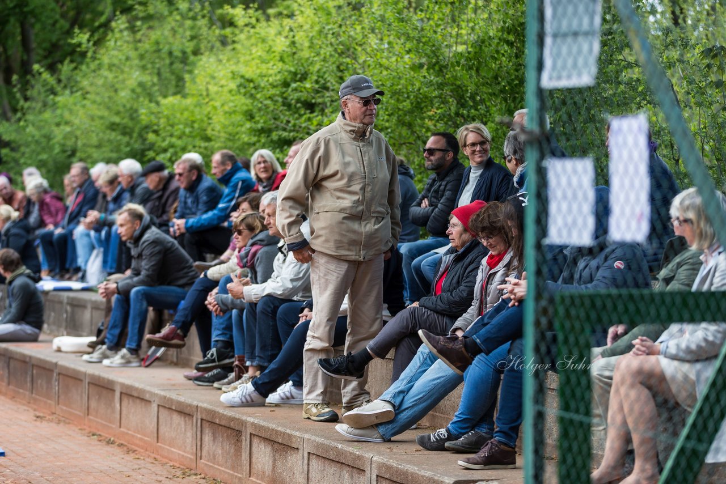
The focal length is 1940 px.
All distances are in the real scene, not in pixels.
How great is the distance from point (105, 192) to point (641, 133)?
18.8 meters

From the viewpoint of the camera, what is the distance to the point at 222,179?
69.3 feet

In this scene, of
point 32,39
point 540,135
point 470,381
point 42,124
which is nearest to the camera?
point 540,135

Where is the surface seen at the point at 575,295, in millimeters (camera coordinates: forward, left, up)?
(6738, -737, -186)

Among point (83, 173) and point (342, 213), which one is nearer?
point (342, 213)

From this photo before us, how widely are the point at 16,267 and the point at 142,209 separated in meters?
5.25

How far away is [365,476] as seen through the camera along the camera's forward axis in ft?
33.7

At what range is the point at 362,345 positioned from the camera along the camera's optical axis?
12.8 m

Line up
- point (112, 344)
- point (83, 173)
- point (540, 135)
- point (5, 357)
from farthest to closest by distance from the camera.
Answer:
point (83, 173)
point (5, 357)
point (112, 344)
point (540, 135)

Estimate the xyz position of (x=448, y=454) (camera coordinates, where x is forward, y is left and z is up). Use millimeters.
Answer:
(10359, -456, -1137)

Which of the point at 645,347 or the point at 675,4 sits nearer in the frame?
the point at 645,347

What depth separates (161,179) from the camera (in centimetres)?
2347

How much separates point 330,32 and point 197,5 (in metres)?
19.3

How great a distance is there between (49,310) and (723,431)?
20709mm

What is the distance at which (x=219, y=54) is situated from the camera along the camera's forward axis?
39406 millimetres

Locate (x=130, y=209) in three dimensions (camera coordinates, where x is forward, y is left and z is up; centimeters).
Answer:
(1934, 232, 32)

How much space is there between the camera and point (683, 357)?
761cm

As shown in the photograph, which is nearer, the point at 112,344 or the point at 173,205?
the point at 112,344

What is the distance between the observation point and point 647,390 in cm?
777

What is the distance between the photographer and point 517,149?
1315cm

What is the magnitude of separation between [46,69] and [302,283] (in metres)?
44.2

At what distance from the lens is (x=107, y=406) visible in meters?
17.4

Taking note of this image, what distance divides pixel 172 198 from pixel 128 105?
1532 cm
